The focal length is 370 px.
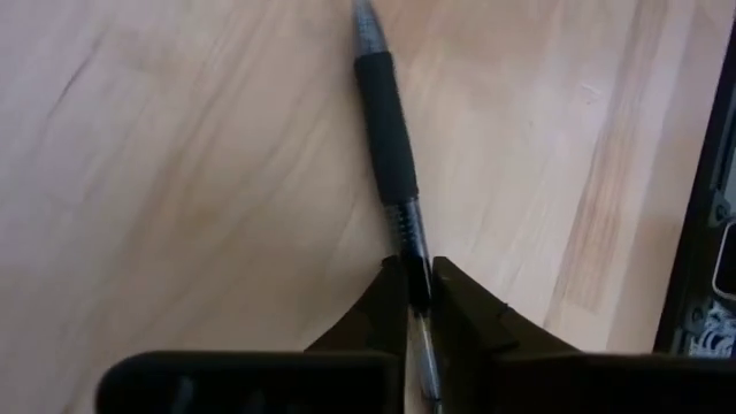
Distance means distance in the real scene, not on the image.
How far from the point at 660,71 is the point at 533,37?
0.055m

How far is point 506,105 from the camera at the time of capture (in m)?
0.086

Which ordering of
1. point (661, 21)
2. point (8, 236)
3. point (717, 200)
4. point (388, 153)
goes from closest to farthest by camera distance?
point (8, 236), point (388, 153), point (661, 21), point (717, 200)

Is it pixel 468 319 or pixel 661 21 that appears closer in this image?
pixel 468 319

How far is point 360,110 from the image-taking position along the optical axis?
2.81 inches

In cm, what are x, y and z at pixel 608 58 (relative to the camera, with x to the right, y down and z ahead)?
(6.4, -4.1, 10.0)

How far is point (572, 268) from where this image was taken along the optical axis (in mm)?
106

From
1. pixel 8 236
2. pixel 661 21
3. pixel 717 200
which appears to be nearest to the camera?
pixel 8 236

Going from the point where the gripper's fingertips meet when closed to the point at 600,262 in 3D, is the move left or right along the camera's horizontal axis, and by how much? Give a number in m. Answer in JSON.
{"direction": "right", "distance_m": 0.059}

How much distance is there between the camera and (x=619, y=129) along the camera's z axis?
10.6 centimetres

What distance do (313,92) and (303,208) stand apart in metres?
0.021

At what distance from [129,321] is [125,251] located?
0.011m

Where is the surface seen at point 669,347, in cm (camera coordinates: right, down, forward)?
(10.9, 5.0, 13.4)

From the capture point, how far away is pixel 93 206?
0.178 feet

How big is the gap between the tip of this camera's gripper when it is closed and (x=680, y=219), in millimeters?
101

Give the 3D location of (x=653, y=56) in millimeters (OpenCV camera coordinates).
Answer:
(83, -45, 109)

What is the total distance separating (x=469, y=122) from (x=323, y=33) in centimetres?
3.6

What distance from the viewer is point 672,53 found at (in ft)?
0.370

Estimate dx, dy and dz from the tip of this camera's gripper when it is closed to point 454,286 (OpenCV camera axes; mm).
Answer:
(6, -4, -37)

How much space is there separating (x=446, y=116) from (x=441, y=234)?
0.025m

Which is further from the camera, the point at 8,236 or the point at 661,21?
the point at 661,21

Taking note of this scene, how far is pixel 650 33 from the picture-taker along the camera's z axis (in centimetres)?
10.7

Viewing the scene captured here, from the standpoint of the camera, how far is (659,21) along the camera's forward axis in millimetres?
108

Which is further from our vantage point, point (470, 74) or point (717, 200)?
point (717, 200)

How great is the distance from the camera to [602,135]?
10.3 cm

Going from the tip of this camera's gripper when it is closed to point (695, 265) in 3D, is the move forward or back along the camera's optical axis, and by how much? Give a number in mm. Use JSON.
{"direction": "forward", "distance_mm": 25}
